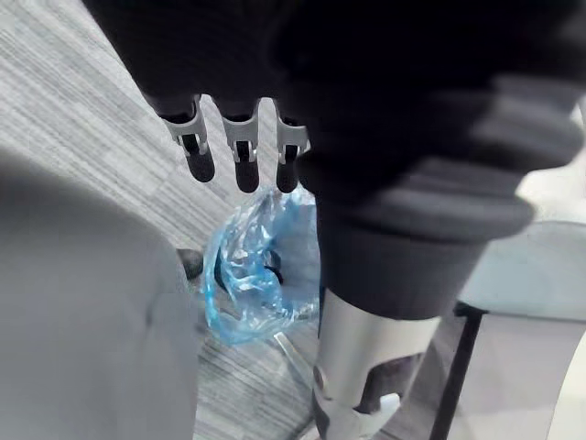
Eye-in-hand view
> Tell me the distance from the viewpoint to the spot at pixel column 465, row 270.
6.4cm
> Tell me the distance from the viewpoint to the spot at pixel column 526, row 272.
62.8cm
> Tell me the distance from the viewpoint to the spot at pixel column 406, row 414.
80.8cm
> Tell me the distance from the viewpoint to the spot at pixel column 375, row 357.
7.1cm
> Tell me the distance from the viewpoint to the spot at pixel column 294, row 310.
40.5cm
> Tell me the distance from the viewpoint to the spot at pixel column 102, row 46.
53.0cm
